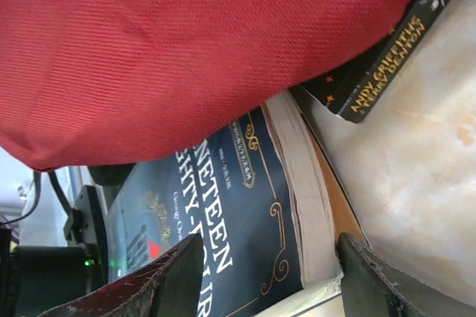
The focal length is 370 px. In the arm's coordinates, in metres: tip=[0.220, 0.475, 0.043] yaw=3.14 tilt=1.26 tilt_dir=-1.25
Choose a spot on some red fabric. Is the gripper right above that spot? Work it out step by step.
Red fabric: at (101, 72)
Spot straight below the gripper: (271, 241)
Error right in the image ≈ -0.019 m
Error up in the image ≈ 0.056 m
Image right, in the arm's axes = (cos(yaw), sin(yaw)) = (cos(3.14), sin(3.14)) = (-1.000, 0.002)
Image up, in the arm's axes = (-sin(yaw), cos(yaw)) = (-0.002, -1.000)
Move = error right * image right + error up * image up = -0.019 * (-1.000, 0.002) + 0.056 * (-0.002, -1.000) = (0.019, -0.056) m
New position = tip + move = (0.220, 0.475) + (0.019, -0.056) = (0.239, 0.419) m
Length of the move = sqrt(0.019^2 + (-0.056)^2) = 0.059 m
Lined up (within 0.02 m)? 0.059 >= 0.02, so no
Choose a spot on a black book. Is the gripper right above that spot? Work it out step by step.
Black book: at (347, 89)
Spot straight below the gripper: (271, 241)
Error right in the image ≈ 0.037 m
Error up in the image ≈ 0.055 m
Image right, in the arm's axes = (cos(yaw), sin(yaw)) = (cos(3.14), sin(3.14)) = (-1.000, 0.002)
Image up, in the arm's axes = (-sin(yaw), cos(yaw)) = (-0.002, -1.000)
Move = error right * image right + error up * image up = 0.037 * (-1.000, 0.002) + 0.055 * (-0.002, -1.000) = (-0.037, -0.055) m
New position = tip + move = (0.220, 0.475) + (-0.037, -0.055) = (0.183, 0.420) m
Length of the move = sqrt((-0.037)^2 + (-0.055)^2) = 0.066 m
Lined up (within 0.02 m)? 0.066 >= 0.02, so no
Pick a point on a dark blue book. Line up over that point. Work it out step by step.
Dark blue book: at (236, 192)
Spot straight below the gripper: (271, 241)
Error right in the image ≈ -0.021 m
Error up in the image ≈ 0.024 m
Image right, in the arm's axes = (cos(yaw), sin(yaw)) = (cos(3.14), sin(3.14)) = (-1.000, 0.002)
Image up, in the arm's axes = (-sin(yaw), cos(yaw)) = (-0.002, -1.000)
Move = error right * image right + error up * image up = -0.021 * (-1.000, 0.002) + 0.024 * (-0.002, -1.000) = (0.021, -0.024) m
New position = tip + move = (0.220, 0.475) + (0.021, -0.024) = (0.241, 0.451) m
Length of the move = sqrt(0.021^2 + (-0.024)^2) = 0.032 m
Lined up before the move (within 0.02 m)? 0.032 >= 0.02, so no
